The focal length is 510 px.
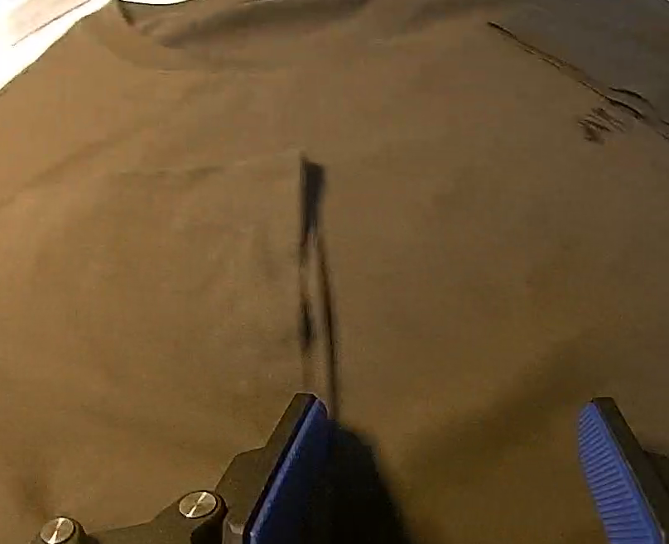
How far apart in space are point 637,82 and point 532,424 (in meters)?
0.189

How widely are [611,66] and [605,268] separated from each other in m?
0.132

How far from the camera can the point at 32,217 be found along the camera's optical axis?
0.548 feet

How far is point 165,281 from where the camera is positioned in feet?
0.498

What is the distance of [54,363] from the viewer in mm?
136

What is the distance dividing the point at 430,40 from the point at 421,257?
12.9 centimetres

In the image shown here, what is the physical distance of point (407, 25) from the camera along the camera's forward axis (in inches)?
9.12

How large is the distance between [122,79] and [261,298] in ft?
0.460

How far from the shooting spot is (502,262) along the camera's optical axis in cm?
15.5

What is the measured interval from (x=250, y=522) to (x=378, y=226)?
0.109 m

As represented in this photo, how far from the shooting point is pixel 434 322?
5.68 inches

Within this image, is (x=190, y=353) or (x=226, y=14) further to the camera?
(x=226, y=14)

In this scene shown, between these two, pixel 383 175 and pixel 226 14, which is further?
pixel 226 14

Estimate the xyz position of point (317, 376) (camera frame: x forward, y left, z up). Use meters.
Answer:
(0.135, 0.005, -0.028)

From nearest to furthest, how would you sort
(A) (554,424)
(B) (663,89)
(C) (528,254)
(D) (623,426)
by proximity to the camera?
(D) (623,426) → (A) (554,424) → (C) (528,254) → (B) (663,89)

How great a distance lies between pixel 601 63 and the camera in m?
0.218

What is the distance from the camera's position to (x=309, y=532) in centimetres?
11.3

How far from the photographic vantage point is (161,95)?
0.204 metres

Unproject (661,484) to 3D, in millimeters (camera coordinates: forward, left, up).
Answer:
(69, -54, -37)

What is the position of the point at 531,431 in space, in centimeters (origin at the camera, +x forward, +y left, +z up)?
(12.4, -5.1, -4.3)

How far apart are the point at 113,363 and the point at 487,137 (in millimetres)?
155

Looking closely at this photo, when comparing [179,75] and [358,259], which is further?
[179,75]

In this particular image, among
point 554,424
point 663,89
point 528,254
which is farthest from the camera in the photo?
point 663,89
